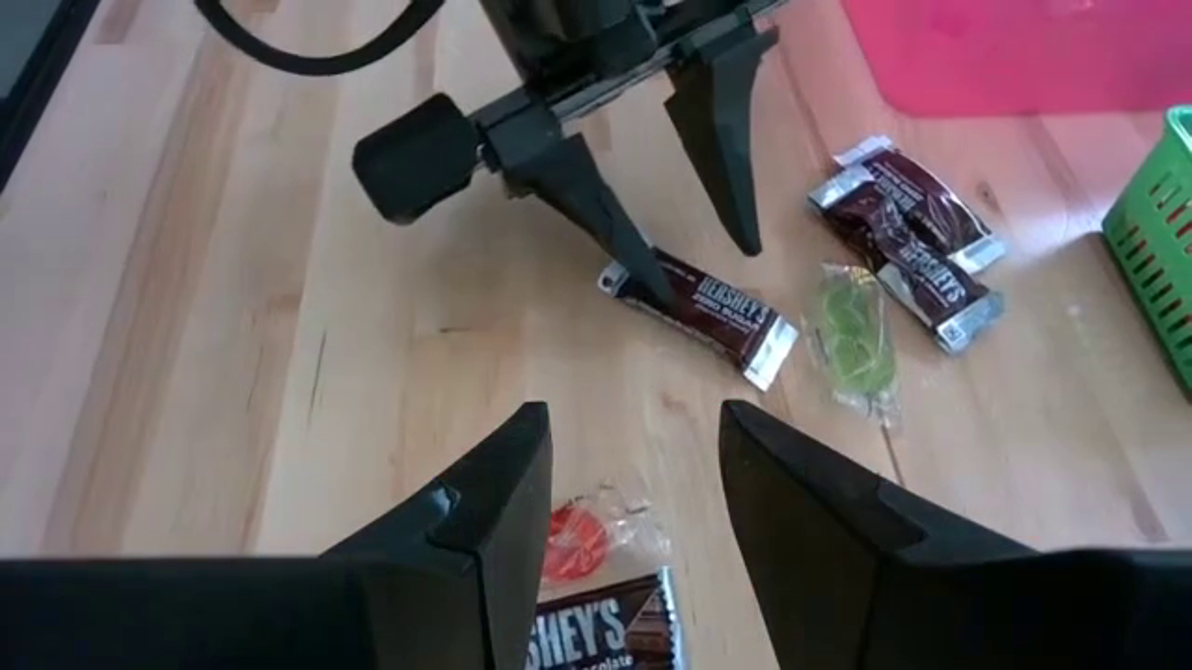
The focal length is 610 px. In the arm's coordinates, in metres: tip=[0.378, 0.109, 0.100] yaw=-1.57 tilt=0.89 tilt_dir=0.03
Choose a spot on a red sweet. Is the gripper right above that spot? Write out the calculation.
Red sweet: pixel (582, 542)
Where the gripper would land: (634, 551)
Error right in the picture: about -0.017 m
Error up in the picture: about 0.001 m
Picture right, in the arm's axes = (cos(yaw), sin(yaw)) = (cos(-1.57), sin(-1.57)) = (0.001, -1.000)
Picture up, in the arm's axes = (-sin(yaw), cos(yaw)) = (1.000, 0.001)
Move = error right * picture right + error up * picture up = -0.017 * (0.001, -1.000) + 0.001 * (1.000, 0.001) = (0.001, 0.017) m
Target = tip + move = (0.378, 0.109) + (0.001, 0.017) = (0.379, 0.126) m
Length of the move = sqrt(0.001^2 + 0.017^2) = 0.017 m
Lined up (within 0.02 m)? 0.017 < 0.02, so yes
